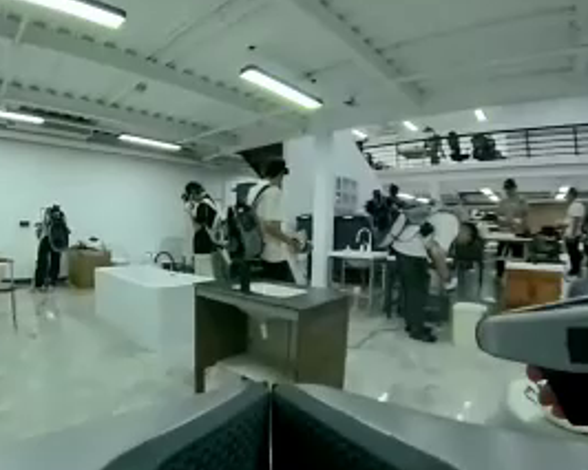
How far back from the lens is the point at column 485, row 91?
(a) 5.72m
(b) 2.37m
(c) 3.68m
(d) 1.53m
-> c
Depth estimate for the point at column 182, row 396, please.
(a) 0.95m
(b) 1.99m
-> b
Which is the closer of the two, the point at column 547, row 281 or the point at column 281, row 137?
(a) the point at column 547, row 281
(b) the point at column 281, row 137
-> a
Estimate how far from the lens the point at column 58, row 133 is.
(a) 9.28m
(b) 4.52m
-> b
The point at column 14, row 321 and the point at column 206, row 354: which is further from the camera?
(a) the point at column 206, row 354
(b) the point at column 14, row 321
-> b
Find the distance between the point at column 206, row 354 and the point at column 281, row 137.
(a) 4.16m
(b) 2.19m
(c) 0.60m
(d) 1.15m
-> a
